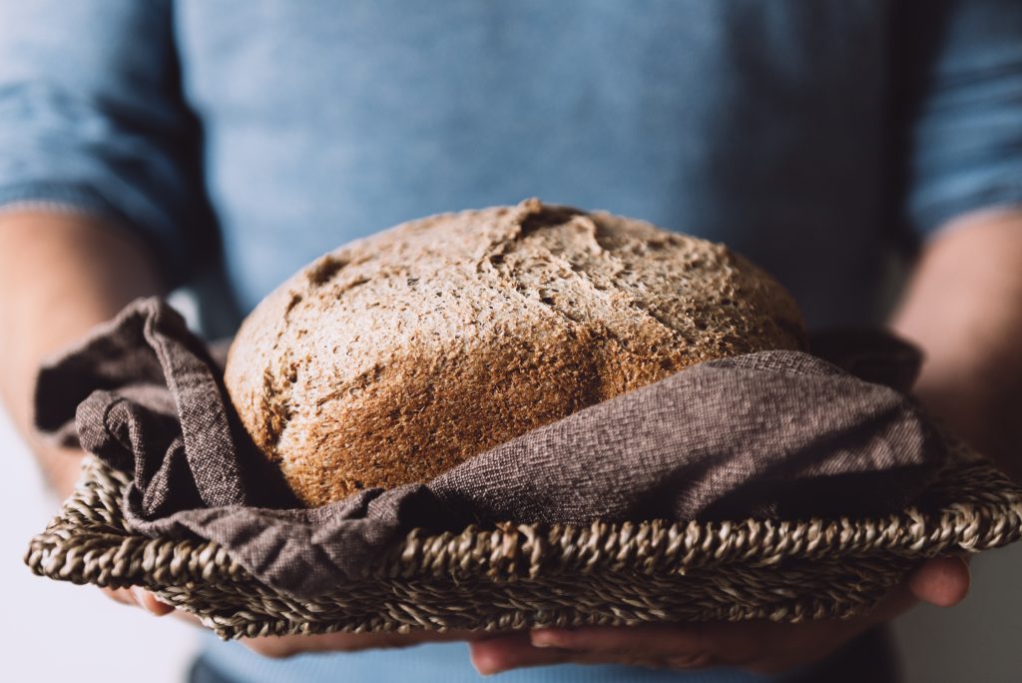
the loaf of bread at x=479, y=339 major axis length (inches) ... 8.6
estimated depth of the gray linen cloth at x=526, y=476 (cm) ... 41.0
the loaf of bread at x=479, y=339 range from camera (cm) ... 44.4
